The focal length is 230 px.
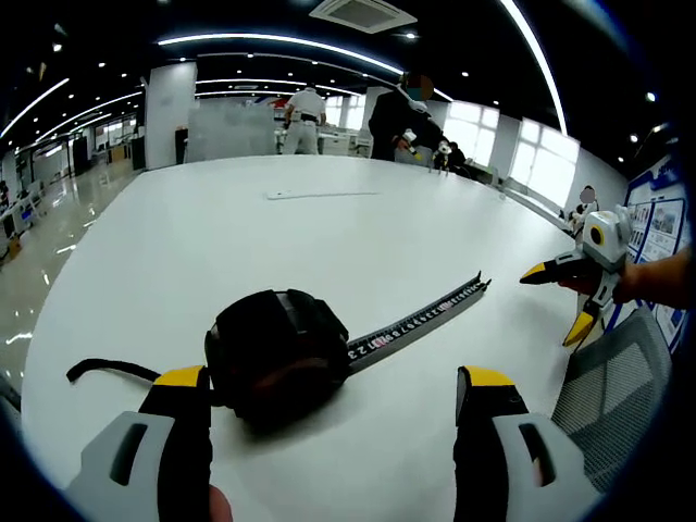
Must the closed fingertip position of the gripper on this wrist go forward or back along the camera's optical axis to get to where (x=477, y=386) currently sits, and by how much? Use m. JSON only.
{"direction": "back", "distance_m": 0.033}

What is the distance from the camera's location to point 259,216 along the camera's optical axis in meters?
0.389

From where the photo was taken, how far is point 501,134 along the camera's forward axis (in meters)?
3.772

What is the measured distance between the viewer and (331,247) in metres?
0.335

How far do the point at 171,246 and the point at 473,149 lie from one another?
20.150 ft

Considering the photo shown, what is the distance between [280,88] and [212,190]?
6475 millimetres

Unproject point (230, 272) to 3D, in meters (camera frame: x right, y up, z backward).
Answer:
(-0.136, -0.010, -0.253)

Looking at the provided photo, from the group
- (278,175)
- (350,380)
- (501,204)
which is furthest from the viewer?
(501,204)

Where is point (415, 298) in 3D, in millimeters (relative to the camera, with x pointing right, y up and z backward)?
(88, -42, -268)

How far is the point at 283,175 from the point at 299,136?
71.58 inches

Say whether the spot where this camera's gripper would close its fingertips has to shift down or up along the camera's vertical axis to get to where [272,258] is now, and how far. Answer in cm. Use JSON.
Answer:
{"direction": "up", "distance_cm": 6.6}

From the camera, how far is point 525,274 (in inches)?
11.28

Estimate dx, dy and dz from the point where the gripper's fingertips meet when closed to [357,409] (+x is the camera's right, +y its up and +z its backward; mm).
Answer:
(7, -50, -31)

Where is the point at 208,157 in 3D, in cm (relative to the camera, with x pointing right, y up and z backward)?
(-63.1, 49.8, -85.4)

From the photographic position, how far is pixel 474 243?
0.455 metres

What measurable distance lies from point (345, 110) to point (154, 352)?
703.6 centimetres

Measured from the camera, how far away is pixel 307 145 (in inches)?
86.18

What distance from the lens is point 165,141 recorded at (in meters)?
2.696

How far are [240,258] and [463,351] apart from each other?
0.287 metres

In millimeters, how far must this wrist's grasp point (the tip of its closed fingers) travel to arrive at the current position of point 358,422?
61

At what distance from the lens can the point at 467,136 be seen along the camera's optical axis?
178.58 inches

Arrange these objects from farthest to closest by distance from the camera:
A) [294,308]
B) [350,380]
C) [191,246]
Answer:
[191,246]
[350,380]
[294,308]

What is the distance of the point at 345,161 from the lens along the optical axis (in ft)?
3.368

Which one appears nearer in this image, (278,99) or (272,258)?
(272,258)

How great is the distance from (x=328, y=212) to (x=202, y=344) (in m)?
0.342

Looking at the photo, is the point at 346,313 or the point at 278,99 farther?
the point at 278,99
